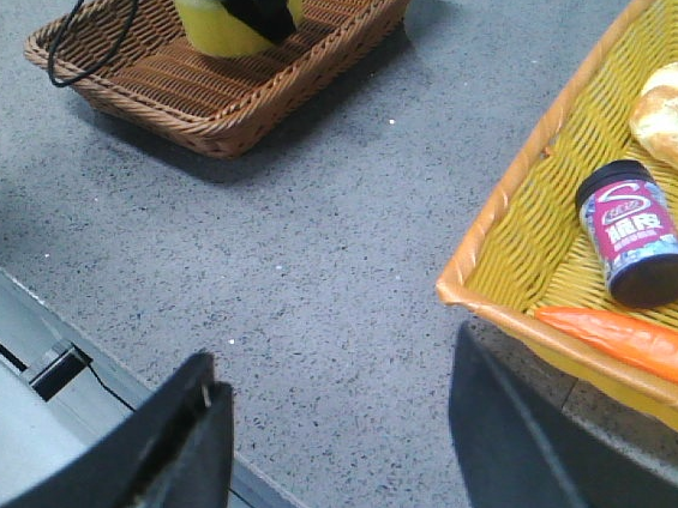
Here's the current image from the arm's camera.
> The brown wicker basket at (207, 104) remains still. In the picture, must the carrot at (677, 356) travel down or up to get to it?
Up.
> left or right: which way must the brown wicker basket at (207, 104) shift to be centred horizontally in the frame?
Right.
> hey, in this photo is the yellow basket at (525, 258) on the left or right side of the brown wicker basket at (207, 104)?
Right.
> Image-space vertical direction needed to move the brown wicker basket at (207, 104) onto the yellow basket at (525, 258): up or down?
Down.
